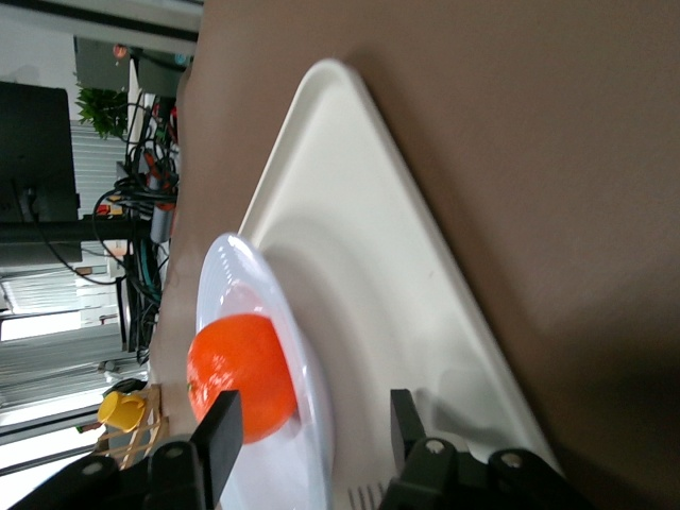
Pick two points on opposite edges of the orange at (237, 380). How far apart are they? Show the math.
Actual size ≈ 7.1 cm
Edges: (220, 318), (255, 441)
Apparent size = √((255 - 220)² + (441 - 318)²) = 128 px
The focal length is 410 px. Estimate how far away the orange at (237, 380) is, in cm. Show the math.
Depth = focal length · actual size / apparent size = 410 · 7.1 / 128 = 22.7 cm
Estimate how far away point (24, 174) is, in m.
0.723
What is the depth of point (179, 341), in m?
0.675
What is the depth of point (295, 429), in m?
0.251
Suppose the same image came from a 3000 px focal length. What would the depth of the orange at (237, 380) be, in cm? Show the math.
Depth = focal length · actual size / apparent size = 3000 · 7.1 / 128 = 166.4 cm
